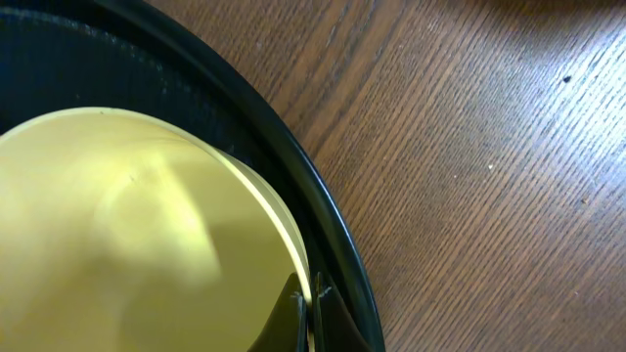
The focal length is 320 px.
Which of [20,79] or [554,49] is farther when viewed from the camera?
[20,79]

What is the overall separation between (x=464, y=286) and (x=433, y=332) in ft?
0.083

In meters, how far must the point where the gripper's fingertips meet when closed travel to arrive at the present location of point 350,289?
0.032

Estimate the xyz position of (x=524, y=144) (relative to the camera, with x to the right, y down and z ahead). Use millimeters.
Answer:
(84, -13, 125)

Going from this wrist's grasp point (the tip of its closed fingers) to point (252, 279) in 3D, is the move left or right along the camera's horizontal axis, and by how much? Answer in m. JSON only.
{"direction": "left", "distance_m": 0.024}

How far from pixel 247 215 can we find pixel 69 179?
0.068 m

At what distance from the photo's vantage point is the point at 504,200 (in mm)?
129

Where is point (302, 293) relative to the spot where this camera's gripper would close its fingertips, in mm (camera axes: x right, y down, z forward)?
(-2, -5, -18)

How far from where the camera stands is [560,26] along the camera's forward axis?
119 millimetres

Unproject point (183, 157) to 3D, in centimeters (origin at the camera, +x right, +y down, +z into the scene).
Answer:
(-5.2, -0.7, 12.6)

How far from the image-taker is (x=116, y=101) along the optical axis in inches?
5.44

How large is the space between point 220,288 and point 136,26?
112 mm

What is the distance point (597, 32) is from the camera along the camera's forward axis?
0.118 metres

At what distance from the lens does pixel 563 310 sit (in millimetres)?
131

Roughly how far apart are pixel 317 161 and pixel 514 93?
82 mm

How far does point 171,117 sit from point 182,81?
0.053 feet

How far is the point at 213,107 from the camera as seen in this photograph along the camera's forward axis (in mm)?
132

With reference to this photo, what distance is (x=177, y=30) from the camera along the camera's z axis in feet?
0.397

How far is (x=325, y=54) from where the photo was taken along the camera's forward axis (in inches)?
5.10

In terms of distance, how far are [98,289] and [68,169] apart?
52 millimetres

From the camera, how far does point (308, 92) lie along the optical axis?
0.132m

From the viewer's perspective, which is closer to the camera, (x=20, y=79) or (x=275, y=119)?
(x=275, y=119)

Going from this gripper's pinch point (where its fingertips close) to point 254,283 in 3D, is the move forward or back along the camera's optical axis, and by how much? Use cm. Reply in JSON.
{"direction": "forward", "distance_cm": 3.5}

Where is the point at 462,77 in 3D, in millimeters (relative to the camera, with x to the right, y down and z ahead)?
(59, -39, 125)

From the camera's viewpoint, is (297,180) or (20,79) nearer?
(297,180)
